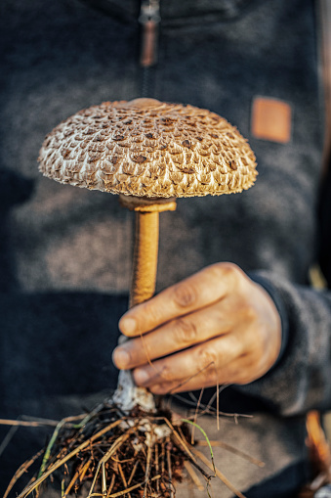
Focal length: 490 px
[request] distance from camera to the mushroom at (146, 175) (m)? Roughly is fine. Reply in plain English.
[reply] In camera coordinates, the mushroom at (146, 175) has a depth of 0.33 m.
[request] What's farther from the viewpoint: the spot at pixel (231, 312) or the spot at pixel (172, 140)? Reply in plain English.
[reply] Of the spot at pixel (231, 312) and the spot at pixel (172, 140), the one sitting further away is the spot at pixel (231, 312).
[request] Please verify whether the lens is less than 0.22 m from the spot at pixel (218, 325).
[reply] nope
